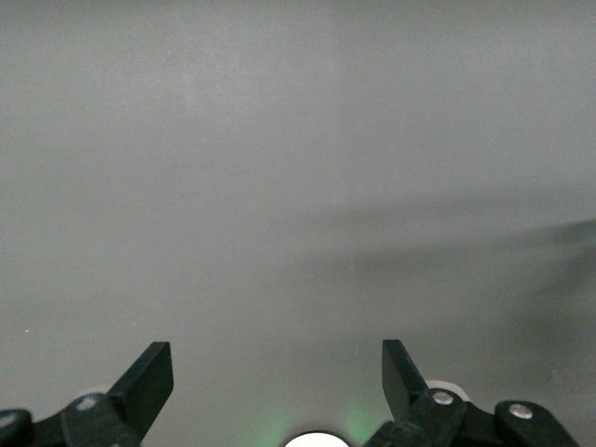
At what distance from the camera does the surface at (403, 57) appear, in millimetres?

509 millimetres

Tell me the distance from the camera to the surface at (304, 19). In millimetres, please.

496 millimetres

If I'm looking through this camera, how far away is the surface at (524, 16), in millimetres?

496 millimetres

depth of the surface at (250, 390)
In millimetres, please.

652 millimetres

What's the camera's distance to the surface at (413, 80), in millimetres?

517 millimetres

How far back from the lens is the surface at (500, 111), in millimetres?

529 millimetres

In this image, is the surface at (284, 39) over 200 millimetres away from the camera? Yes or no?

Yes

